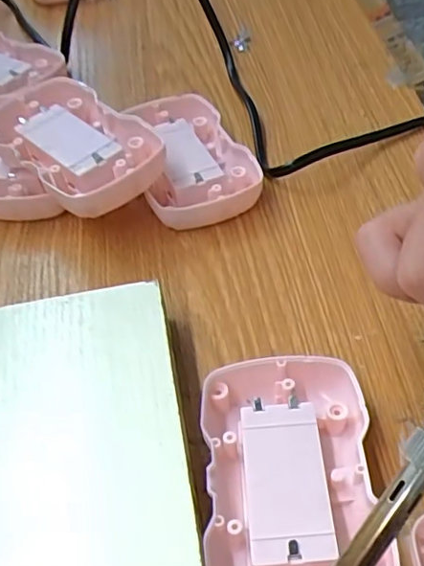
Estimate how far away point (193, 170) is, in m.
0.273
